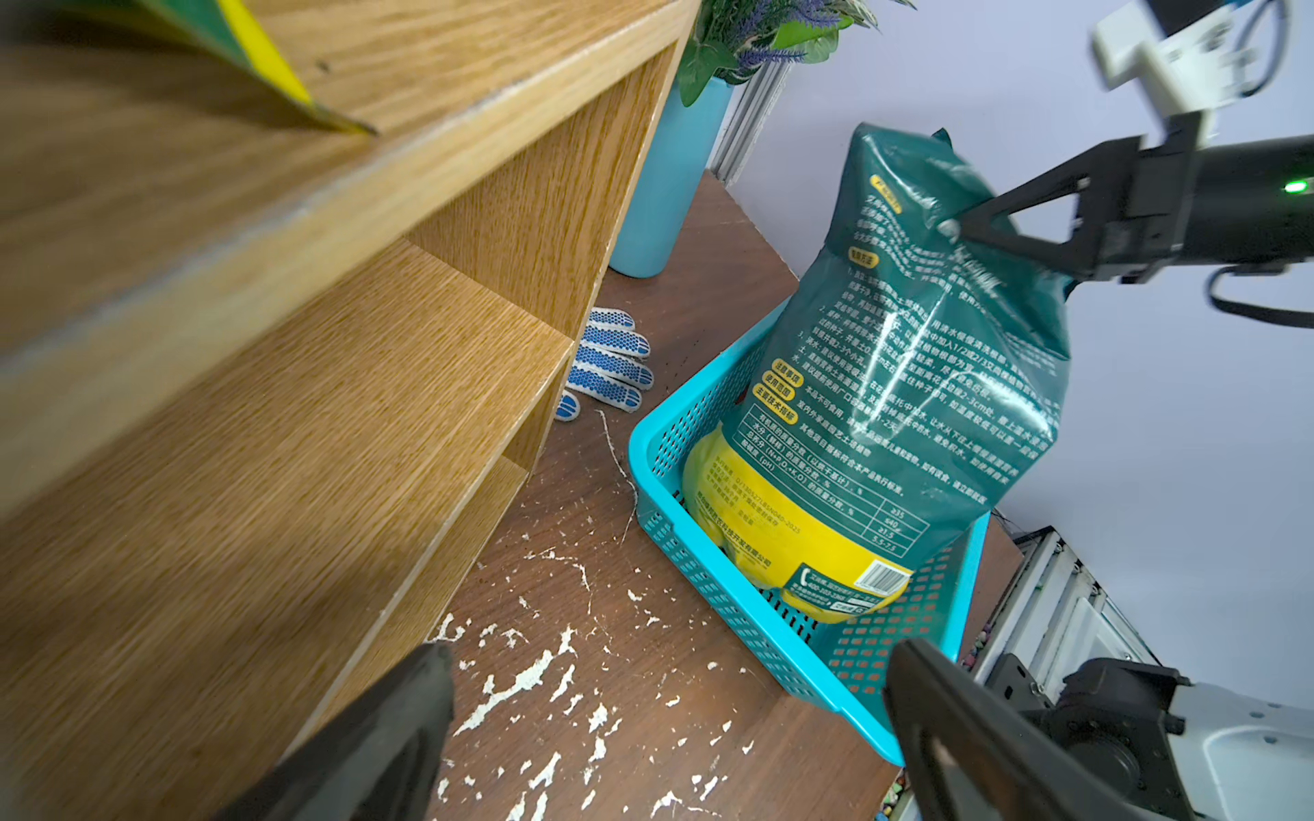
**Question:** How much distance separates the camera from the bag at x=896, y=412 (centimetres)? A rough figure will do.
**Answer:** 30

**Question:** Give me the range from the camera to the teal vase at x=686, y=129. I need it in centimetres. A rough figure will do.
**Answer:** 43

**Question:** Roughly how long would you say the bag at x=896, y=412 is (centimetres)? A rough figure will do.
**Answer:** 27

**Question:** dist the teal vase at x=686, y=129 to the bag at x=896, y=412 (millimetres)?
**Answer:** 302

